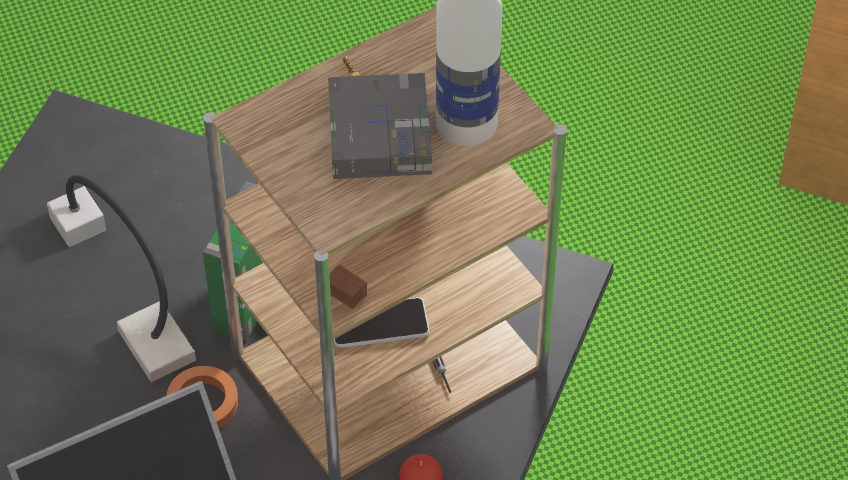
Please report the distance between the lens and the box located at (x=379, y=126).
3.02 m
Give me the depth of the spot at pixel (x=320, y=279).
2.96 m
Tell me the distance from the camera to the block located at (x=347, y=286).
3.11 m
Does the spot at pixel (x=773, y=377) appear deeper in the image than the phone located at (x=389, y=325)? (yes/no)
yes
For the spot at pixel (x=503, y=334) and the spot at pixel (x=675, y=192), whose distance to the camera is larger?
the spot at pixel (x=675, y=192)
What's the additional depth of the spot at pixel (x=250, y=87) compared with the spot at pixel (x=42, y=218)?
1.32 m
